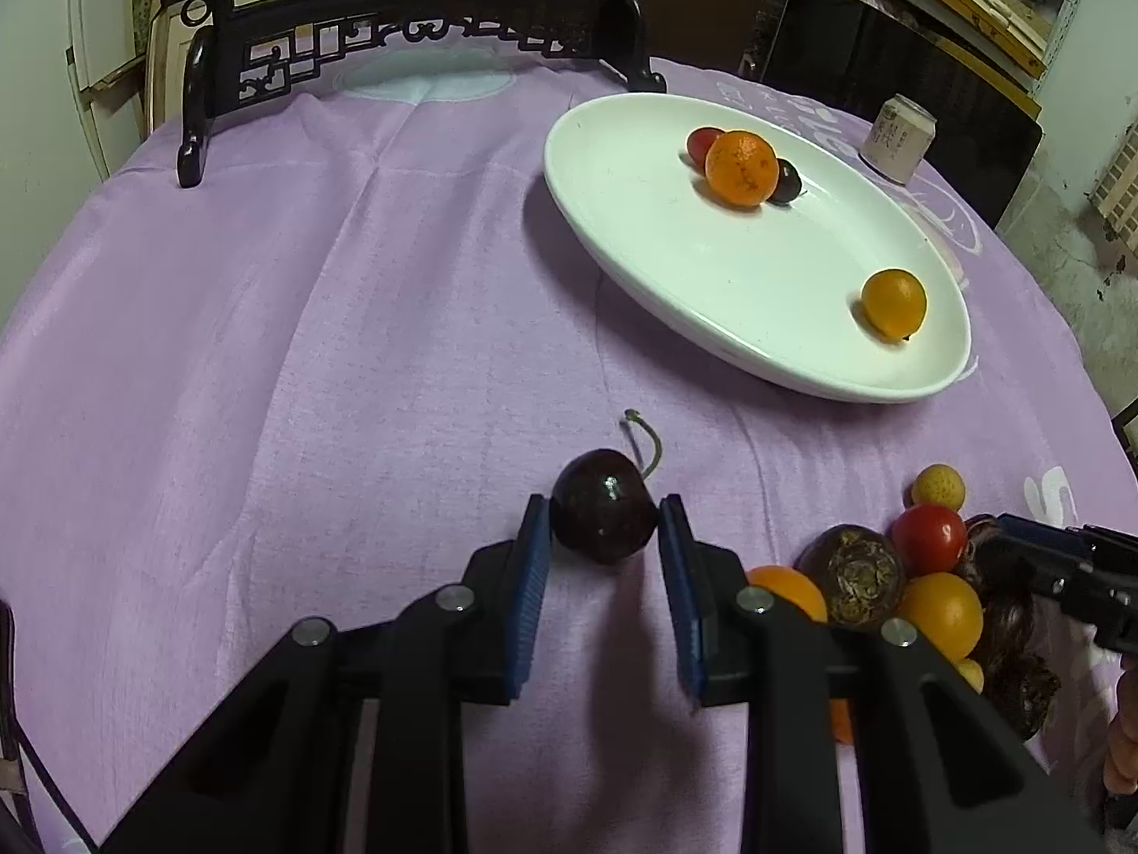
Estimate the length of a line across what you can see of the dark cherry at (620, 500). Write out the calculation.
Actual size ≈ 2.7 cm
Edge pixels: (579, 456), (652, 535)
Apparent size = √((652 - 579)² + (535 - 456)²) = 108 px
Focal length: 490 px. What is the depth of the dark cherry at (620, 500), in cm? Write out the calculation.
Depth = focal length × actual size / apparent size = 490 × 2.7 / 108 = 12.2 cm
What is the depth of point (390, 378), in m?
0.159
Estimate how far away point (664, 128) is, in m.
0.291
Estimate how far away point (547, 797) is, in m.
0.093
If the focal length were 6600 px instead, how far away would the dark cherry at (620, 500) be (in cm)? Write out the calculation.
Depth = focal length × actual size / apparent size = 6600 × 2.7 / 108 = 165.0 cm
